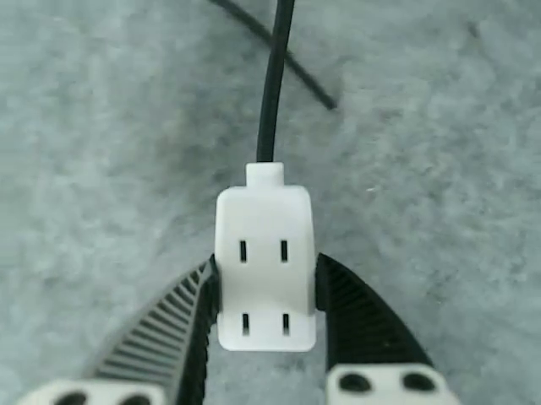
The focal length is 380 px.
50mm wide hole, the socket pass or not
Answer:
Yep.
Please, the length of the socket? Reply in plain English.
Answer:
around 59mm
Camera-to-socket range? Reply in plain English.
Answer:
The socket sits about 117mm away.
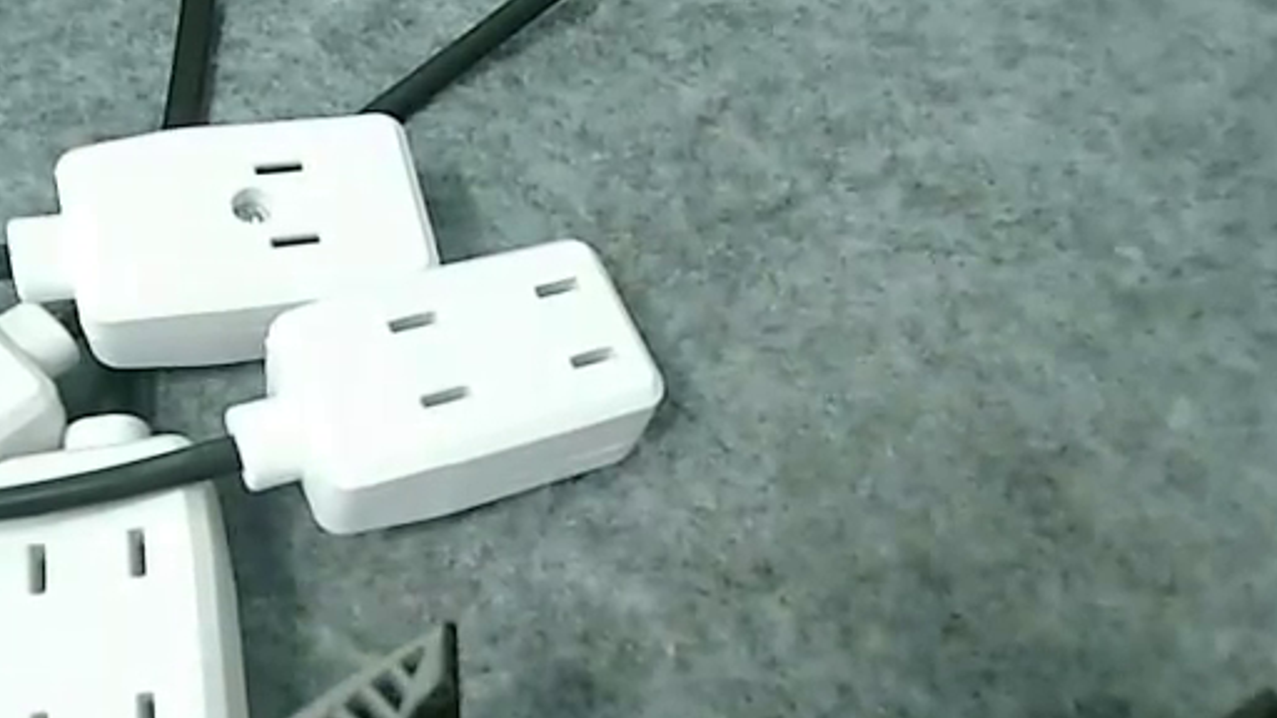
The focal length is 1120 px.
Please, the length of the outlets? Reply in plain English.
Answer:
around 57mm
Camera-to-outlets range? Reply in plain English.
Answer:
The outlets sit about 152mm away.
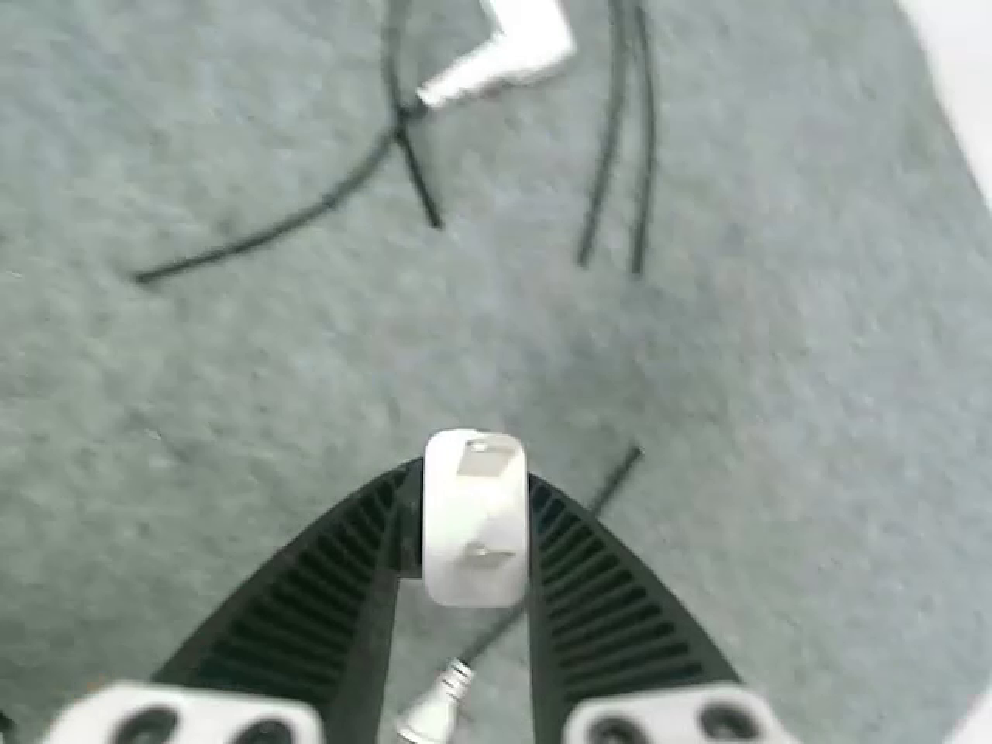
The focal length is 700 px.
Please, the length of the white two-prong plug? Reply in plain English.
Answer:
around 30mm
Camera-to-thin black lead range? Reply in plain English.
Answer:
The thin black lead sits about 335mm away.
